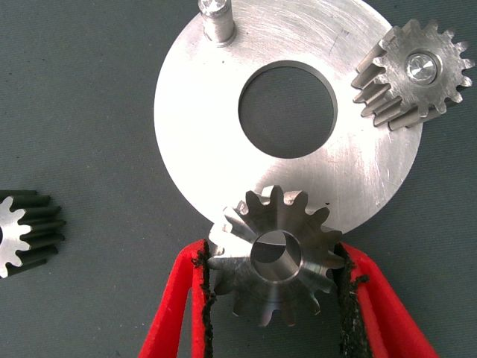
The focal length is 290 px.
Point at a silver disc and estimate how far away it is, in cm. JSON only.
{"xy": [352, 175], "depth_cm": 14.1}
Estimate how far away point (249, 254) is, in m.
0.083
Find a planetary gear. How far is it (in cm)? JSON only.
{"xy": [28, 224], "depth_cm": 13.0}
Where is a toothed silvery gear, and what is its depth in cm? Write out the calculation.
Location: (411, 77)
Endpoints: (392, 29), (431, 118)
Span in the image = √((431 - 392)² + (118 - 29)²) = 97 px
Real span ≈ 4.0 cm
Depth = focal length × real span / span in the image = 290 × 4.0 / 97 = 12.0 cm
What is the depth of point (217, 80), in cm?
14.4
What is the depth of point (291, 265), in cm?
8.7
